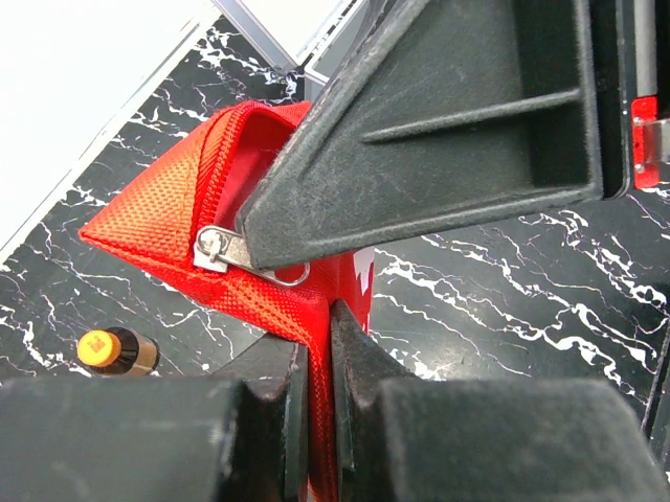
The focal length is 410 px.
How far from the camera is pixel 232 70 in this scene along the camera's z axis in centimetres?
55.2

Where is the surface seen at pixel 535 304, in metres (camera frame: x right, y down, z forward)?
(0.244, 0.060, 0.478)

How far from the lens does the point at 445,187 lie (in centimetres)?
9.4

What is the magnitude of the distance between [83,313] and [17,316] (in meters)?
0.07

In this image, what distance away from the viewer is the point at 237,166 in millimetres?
101

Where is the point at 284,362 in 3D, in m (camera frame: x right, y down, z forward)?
(-0.009, 0.023, 0.087)

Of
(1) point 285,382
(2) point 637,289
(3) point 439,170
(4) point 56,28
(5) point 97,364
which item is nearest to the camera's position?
(1) point 285,382

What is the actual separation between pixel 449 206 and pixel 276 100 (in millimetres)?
496

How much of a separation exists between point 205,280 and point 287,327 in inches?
0.88

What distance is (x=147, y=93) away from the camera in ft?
1.74

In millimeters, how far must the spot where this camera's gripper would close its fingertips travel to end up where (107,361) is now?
269

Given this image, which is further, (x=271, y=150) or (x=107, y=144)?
(x=107, y=144)

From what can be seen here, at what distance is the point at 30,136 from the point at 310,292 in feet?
1.58

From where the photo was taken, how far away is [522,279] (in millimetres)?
487

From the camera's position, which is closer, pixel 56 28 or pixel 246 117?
pixel 246 117

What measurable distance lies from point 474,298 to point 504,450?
0.47 m

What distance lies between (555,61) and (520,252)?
45.1 centimetres

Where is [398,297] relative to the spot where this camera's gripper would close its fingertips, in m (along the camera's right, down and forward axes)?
(0.083, 0.031, 0.320)

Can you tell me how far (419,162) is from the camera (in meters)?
0.09

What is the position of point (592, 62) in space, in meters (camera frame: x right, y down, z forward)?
(0.055, -0.040, 0.085)

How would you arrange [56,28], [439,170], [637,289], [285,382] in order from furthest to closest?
1. [637,289]
2. [56,28]
3. [439,170]
4. [285,382]

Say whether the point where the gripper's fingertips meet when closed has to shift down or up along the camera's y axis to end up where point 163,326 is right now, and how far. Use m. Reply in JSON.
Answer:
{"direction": "down", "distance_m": 0.060}

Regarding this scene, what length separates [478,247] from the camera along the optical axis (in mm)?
496

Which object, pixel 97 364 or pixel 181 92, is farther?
pixel 181 92

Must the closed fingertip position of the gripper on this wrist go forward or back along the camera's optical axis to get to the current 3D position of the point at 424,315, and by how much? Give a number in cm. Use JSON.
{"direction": "forward", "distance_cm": 31.6}

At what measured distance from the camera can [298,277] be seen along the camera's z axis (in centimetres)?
10.9

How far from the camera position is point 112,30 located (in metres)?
0.48
